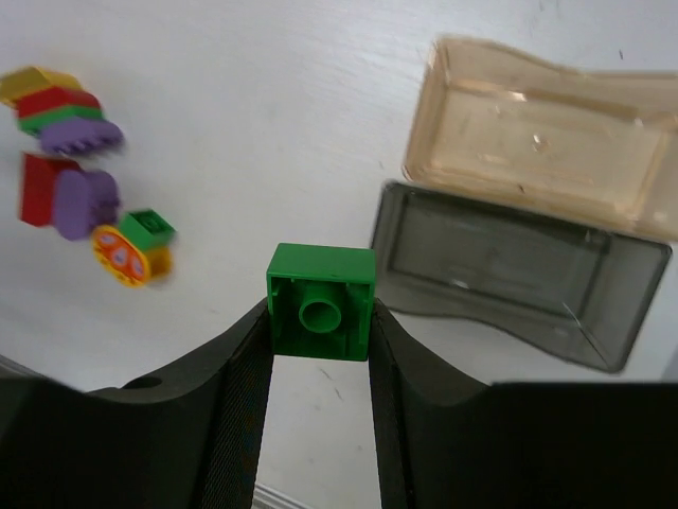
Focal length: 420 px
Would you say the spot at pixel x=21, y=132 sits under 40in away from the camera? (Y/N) Y.
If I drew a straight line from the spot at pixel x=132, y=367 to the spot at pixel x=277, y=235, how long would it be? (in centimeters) Around 21.7cm, point to point.
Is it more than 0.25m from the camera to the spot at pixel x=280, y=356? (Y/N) Y.
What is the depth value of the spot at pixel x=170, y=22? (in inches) About 13.1in from the camera.
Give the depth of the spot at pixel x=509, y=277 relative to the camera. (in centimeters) Estimated at 30.4cm.
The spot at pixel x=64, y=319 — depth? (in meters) 0.432m.
